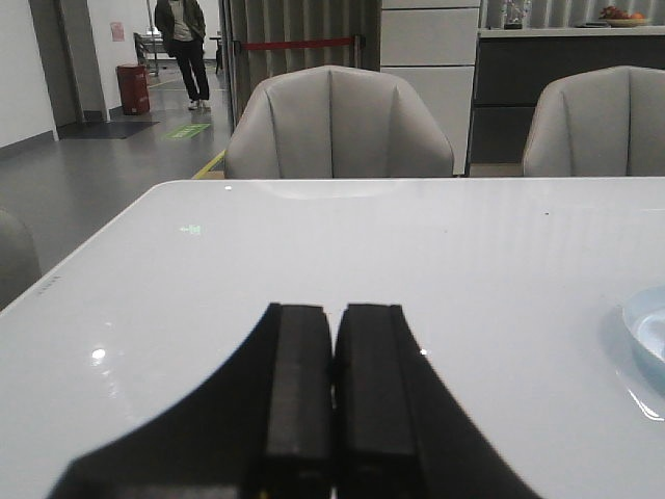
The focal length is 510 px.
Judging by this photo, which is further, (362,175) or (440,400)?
(362,175)

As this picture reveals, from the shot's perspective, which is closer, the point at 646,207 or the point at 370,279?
the point at 370,279

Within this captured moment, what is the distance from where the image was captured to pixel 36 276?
717mm

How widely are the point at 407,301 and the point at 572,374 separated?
15.9 cm

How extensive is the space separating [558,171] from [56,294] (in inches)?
35.54

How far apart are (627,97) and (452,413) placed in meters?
1.193

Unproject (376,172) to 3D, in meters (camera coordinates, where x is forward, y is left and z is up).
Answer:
(1.172, -0.100, 0.125)

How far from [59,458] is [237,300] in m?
0.213

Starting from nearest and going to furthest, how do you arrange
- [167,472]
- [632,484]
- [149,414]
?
[167,472] → [632,484] → [149,414]

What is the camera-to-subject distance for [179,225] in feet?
2.357

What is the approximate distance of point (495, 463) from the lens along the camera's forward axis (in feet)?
0.234

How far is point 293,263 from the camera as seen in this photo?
1.947ft

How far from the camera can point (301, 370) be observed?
0.298ft

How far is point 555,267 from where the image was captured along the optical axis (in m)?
0.576

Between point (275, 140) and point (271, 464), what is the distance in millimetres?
1108

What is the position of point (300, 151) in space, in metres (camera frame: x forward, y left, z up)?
(1.169, 0.075, 0.173)

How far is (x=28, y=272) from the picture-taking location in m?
0.704

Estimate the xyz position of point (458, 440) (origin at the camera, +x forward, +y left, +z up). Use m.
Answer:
(0.075, -0.018, -0.031)

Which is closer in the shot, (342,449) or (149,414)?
(342,449)

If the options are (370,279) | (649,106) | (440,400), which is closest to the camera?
(440,400)

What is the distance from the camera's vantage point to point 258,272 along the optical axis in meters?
0.572

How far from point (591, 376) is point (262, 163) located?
824 mm

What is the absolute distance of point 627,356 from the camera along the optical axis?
0.422 metres
